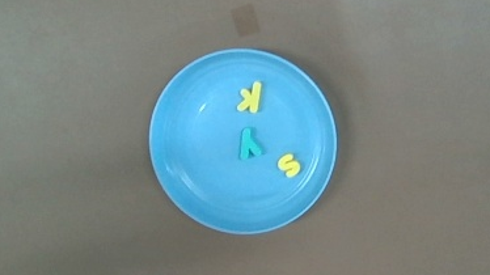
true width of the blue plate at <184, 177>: 199 millimetres
